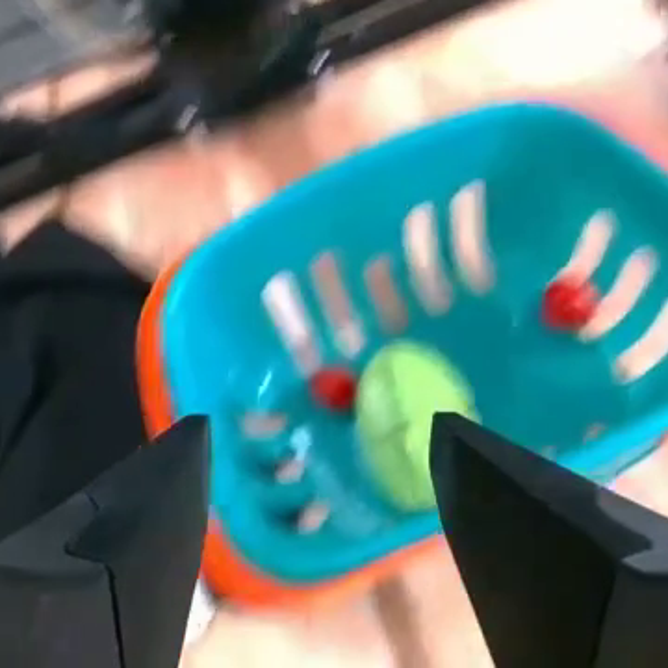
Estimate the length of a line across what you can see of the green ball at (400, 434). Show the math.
Actual span ≈ 6.7 cm
Endpoints: (377, 482), (440, 354)
Span in pixels = sqrt((440 - 377)^2 + (482 - 354)^2) = 143 px
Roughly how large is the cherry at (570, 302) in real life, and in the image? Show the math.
Actual span ≈ 2.5 cm
Endpoints: (570, 279), (570, 329)
Span in pixels = 329 - 279 = 50 px
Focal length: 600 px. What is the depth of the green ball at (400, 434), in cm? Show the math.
Distance = focal length * actual span / span in pixels = 600 * 6.7 / 143 = 28.1 cm
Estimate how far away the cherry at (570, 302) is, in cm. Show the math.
Distance = focal length * actual span / span in pixels = 600 * 2.5 / 50 = 30.0 cm
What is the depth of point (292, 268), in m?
0.302
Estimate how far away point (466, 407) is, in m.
0.277
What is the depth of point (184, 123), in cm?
44.6
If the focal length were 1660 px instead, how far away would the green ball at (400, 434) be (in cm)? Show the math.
Distance = focal length * actual span / span in pixels = 1660 * 6.7 / 143 = 77.8 cm
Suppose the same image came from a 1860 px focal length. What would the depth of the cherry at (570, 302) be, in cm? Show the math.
Distance = focal length * actual span / span in pixels = 1860 * 2.5 / 50 = 93.0 cm
